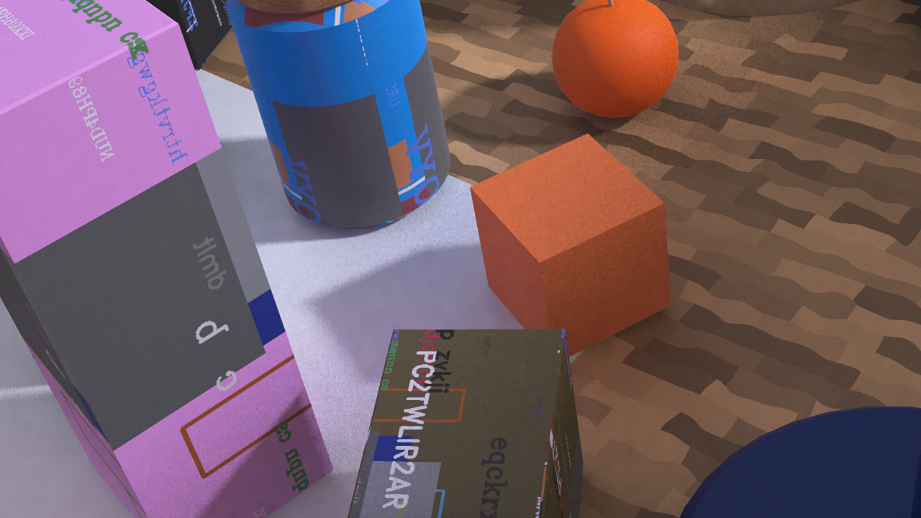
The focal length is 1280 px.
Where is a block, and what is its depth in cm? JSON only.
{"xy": [574, 243], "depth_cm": 47.4}
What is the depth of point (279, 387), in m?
0.443
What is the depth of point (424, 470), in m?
0.384
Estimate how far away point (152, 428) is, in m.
0.414
